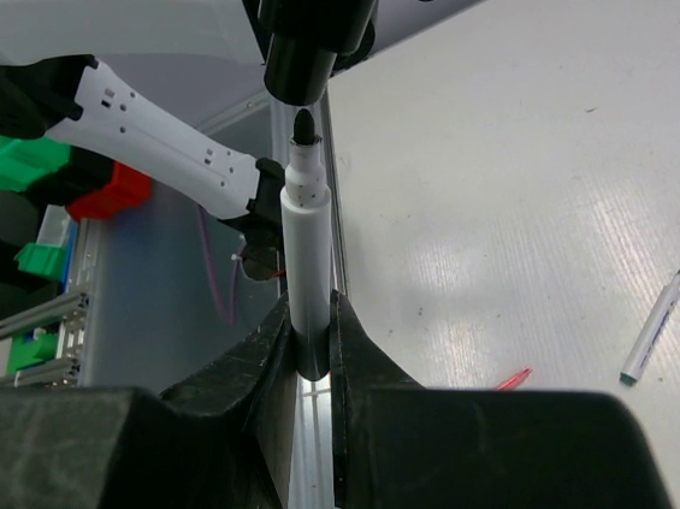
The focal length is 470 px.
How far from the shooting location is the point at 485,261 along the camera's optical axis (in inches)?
20.01

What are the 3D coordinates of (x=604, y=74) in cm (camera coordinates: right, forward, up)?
(28.6, 50.7, 19.5)

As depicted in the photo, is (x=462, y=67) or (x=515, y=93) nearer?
(x=515, y=93)

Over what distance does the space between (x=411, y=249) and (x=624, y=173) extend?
0.230 metres

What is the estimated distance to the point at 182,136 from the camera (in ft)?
1.421

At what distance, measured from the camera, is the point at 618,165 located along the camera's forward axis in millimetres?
471

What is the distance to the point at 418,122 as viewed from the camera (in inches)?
24.07

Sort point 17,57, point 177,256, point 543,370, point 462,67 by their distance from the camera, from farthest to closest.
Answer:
point 177,256 > point 462,67 > point 543,370 > point 17,57

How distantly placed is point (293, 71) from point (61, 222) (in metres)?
1.495

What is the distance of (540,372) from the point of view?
1.469 ft

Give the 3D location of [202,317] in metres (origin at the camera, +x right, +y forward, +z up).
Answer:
(-0.200, 0.688, -0.091)

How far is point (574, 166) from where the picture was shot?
49.2cm

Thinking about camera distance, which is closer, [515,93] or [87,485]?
[87,485]

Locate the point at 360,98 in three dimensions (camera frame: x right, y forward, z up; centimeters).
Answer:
(2.9, 67.6, 22.5)

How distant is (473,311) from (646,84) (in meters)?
0.292

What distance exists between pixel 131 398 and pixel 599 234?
50.4 cm

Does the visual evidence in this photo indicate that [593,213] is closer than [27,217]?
Yes

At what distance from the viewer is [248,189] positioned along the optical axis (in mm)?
496

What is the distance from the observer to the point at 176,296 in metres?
0.732

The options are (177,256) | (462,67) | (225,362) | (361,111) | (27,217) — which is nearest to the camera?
(225,362)

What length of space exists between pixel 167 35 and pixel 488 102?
41.9 cm

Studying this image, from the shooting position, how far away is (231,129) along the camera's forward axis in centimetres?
79.2

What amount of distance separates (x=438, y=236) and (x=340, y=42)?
49.7 cm
